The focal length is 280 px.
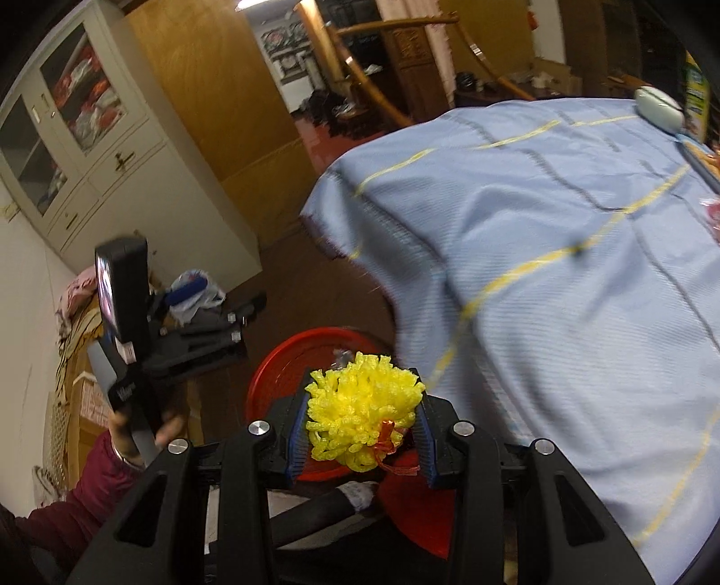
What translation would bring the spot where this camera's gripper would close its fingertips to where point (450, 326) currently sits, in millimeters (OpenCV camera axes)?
(46, -25, 12)

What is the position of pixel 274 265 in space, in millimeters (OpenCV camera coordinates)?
(-455, -208, 1379)

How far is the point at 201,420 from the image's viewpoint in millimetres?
939

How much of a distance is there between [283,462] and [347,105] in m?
3.428

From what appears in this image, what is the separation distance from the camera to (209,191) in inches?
40.98

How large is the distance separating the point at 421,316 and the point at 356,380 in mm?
64

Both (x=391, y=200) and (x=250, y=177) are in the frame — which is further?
(x=250, y=177)

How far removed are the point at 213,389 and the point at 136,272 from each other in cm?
106.1

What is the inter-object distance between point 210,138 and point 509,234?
1561mm

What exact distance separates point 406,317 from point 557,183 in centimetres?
17.3

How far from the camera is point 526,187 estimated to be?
17.2 centimetres

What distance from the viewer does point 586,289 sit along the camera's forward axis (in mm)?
115

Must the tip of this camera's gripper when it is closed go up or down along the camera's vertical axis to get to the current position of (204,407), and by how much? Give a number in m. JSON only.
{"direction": "down", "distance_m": 0.389}

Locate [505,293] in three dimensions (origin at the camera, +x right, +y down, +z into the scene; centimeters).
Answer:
(7.2, -0.6, 12.7)

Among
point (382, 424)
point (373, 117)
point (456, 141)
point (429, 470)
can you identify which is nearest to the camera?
point (429, 470)

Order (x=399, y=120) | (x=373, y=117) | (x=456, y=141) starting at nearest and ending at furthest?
(x=456, y=141)
(x=399, y=120)
(x=373, y=117)

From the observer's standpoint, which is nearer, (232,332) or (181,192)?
(232,332)

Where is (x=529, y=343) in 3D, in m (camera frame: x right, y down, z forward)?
(0.077, 0.017, 0.111)

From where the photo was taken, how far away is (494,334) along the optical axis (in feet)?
0.396

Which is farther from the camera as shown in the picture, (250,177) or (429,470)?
(250,177)

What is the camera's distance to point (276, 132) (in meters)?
1.233

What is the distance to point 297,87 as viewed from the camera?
3.047 m

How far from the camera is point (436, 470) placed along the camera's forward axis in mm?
63

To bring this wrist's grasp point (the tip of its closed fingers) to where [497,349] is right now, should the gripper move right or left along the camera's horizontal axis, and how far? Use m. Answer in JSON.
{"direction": "right", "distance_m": 0.062}

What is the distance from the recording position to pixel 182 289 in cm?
26.3

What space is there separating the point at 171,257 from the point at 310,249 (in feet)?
2.323

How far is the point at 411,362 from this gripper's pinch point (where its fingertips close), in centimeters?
3.5
